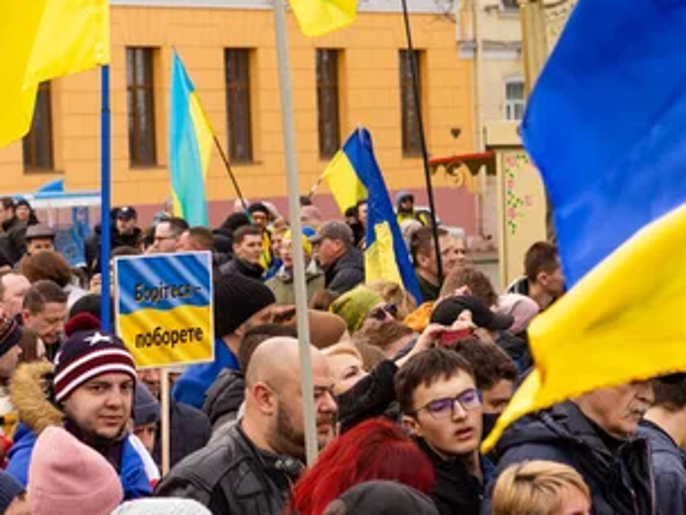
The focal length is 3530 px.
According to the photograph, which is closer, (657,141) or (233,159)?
(657,141)

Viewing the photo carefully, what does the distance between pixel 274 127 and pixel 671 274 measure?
2107 inches

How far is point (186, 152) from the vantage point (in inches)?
918

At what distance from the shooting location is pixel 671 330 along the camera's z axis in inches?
211

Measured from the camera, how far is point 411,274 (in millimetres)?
19343

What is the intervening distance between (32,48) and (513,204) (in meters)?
16.2

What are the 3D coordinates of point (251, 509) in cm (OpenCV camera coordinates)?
(-24, 66, 920)

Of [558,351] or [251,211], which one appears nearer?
[558,351]

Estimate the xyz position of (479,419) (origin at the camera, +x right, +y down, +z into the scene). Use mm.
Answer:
(388, 458, 10026)

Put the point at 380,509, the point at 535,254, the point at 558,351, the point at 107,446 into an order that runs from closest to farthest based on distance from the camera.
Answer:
the point at 558,351
the point at 380,509
the point at 107,446
the point at 535,254

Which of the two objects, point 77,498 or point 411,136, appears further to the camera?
point 411,136

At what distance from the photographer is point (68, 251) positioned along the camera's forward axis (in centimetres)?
2951

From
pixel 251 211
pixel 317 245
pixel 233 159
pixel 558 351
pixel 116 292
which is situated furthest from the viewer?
pixel 233 159

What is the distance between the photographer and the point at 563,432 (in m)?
9.76

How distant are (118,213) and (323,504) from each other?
2214 centimetres

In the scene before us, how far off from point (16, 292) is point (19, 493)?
7.96 metres

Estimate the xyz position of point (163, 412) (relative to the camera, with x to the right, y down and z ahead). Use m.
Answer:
(-0.60, 0.52, 11.85)

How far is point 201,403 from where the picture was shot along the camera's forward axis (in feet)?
44.0

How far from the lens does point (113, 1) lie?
53990mm

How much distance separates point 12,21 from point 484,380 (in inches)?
82.9

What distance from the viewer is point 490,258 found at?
45.6 meters

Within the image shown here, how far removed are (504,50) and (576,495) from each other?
190 feet

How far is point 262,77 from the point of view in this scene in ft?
192
